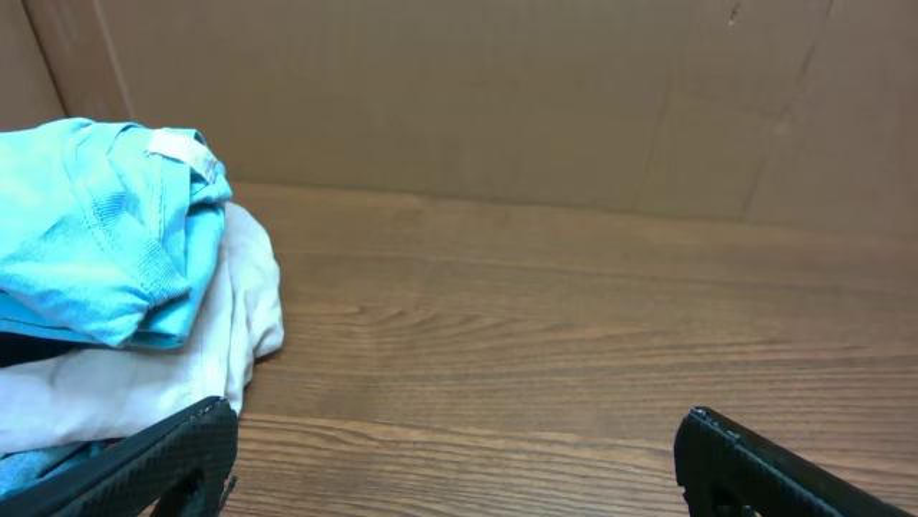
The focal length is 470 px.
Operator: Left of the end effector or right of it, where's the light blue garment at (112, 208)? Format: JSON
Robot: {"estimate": "left"}
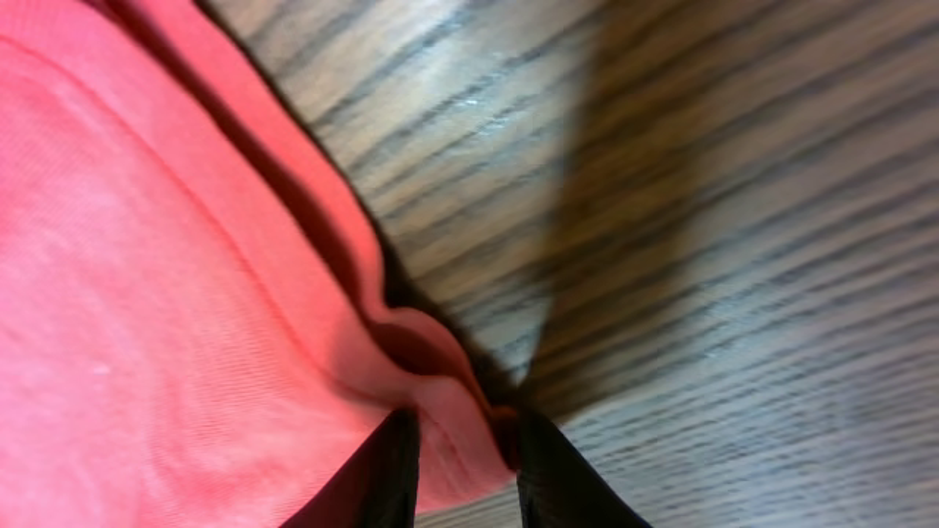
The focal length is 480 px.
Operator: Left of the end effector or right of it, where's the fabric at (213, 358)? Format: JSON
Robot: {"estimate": "left"}
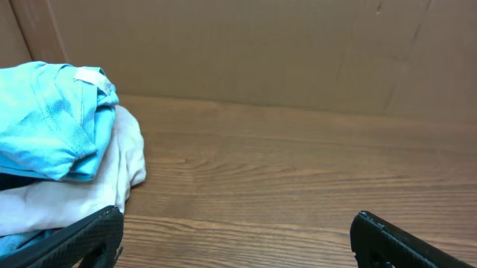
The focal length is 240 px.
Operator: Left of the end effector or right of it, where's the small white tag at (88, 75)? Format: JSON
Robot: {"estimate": "left"}
